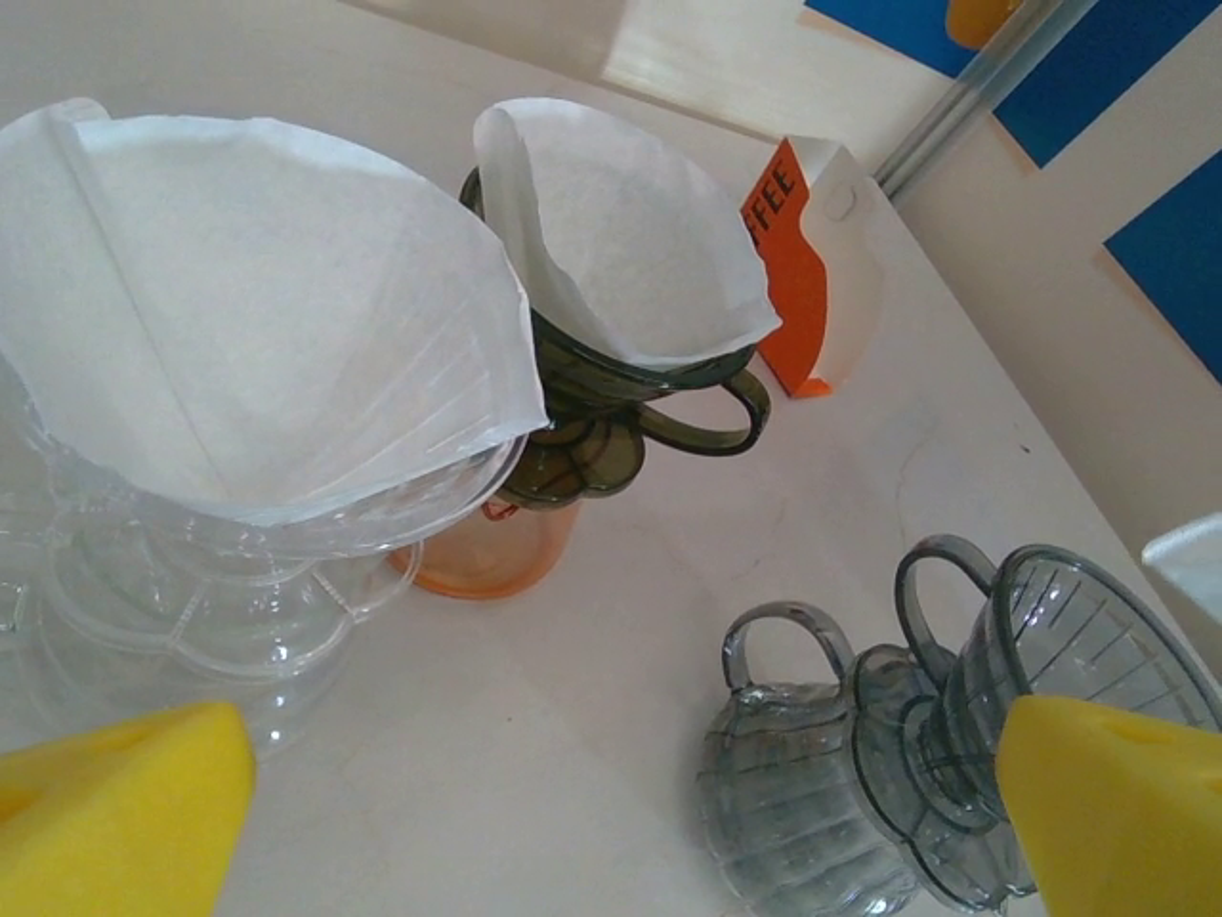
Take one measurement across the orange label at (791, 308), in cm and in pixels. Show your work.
Actual span ≈ 16.5 cm
Endpoints: (773, 157), (802, 395)
Span in the image = √((802 - 773)² + (395 - 157)²) = 240 px
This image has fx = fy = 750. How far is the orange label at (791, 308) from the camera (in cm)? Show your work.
Depth = focal length · actual span / span in the image = 750 · 16.5 / 240 = 51.6 cm
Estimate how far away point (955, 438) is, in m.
0.634
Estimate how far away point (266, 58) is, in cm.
47.3
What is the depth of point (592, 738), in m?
0.322
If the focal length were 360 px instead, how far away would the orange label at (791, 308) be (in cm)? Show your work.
Depth = focal length · actual span / span in the image = 360 · 16.5 / 240 = 24.8 cm
